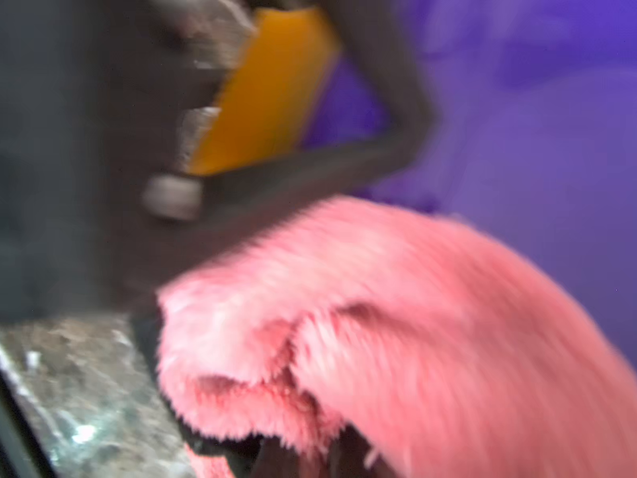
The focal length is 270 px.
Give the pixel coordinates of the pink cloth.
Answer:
(406, 331)

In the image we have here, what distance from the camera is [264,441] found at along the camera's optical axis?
2.53 inches

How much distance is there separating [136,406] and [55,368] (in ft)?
0.17

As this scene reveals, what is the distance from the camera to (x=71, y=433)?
0.13m

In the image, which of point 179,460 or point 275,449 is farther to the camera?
point 179,460

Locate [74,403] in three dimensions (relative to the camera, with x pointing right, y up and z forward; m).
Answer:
(-0.127, -0.080, 0.136)

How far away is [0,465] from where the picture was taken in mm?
137

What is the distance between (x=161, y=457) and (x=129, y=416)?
0.03m

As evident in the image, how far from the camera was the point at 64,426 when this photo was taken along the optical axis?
0.14 metres

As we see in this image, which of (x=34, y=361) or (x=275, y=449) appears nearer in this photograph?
(x=275, y=449)

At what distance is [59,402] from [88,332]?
0.04 metres

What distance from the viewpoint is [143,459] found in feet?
0.42

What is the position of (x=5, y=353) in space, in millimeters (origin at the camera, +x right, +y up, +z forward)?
(-176, -60, 146)

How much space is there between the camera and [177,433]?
0.414ft

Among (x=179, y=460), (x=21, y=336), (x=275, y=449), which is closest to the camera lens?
(x=275, y=449)

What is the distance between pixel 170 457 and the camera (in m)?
0.12

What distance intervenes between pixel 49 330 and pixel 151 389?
0.230ft

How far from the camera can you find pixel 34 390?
14.0 cm
